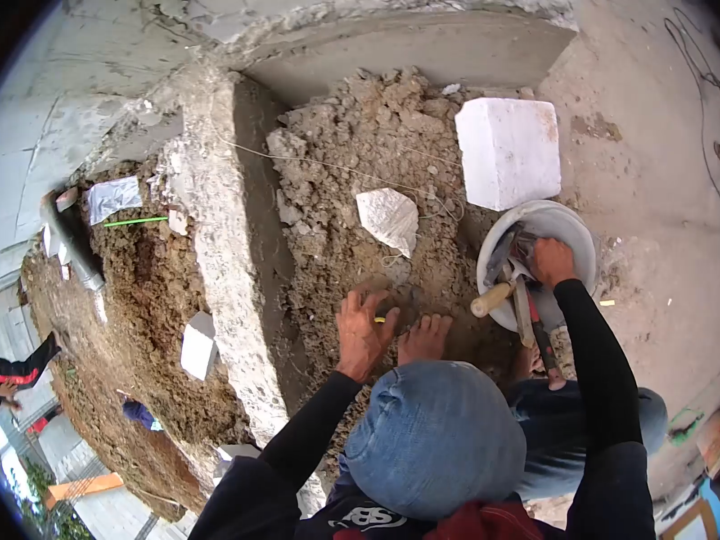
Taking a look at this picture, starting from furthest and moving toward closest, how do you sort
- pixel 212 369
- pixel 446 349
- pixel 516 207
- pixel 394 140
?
1. pixel 212 369
2. pixel 446 349
3. pixel 394 140
4. pixel 516 207

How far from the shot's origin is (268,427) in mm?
486

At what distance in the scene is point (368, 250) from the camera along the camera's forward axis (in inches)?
20.87

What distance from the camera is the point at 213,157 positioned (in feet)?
1.191

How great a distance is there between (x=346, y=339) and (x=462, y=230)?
367 mm

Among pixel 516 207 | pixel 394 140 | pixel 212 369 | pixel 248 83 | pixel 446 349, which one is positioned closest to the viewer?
pixel 248 83

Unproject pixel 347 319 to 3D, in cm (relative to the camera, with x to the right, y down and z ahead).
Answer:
(-2.2, 8.5, 47.0)

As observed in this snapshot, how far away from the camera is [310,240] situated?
0.485 meters

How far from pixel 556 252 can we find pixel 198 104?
686mm

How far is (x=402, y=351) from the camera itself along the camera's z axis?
582 millimetres

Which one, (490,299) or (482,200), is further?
(482,200)

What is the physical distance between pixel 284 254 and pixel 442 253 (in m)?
0.314

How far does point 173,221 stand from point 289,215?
0.418 meters

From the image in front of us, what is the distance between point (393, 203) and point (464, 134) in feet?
0.624

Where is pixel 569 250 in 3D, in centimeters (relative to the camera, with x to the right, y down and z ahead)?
(40.8, -4.4, 42.6)

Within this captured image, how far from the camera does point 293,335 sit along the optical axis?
515 mm

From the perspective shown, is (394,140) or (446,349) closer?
(394,140)

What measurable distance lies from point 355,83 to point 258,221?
30.7 centimetres

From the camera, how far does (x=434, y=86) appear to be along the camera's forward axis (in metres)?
0.474

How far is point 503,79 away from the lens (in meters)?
0.398

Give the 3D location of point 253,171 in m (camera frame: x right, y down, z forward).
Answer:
(-0.171, -0.159, 0.402)

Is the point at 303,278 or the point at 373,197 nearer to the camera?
the point at 373,197

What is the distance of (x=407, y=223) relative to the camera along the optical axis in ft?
1.607
